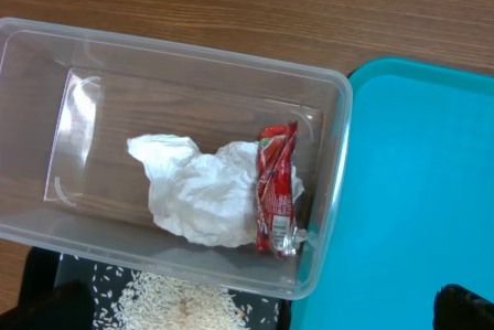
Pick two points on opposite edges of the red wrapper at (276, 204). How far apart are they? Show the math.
True span ≈ 12.8 cm
Edge pixels: (276, 126), (276, 255)
Span in the image = 255 - 126 = 129 px
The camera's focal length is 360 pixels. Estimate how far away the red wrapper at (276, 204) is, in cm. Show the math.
Depth = focal length × true span / span in the image = 360 × 12.8 / 129 = 35.7 cm
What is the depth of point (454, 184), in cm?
36.9
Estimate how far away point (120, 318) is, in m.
0.388
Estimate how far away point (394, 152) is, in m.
0.374
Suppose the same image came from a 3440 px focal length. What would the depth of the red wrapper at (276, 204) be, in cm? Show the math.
Depth = focal length × true span / span in the image = 3440 × 12.8 / 129 = 341.3 cm
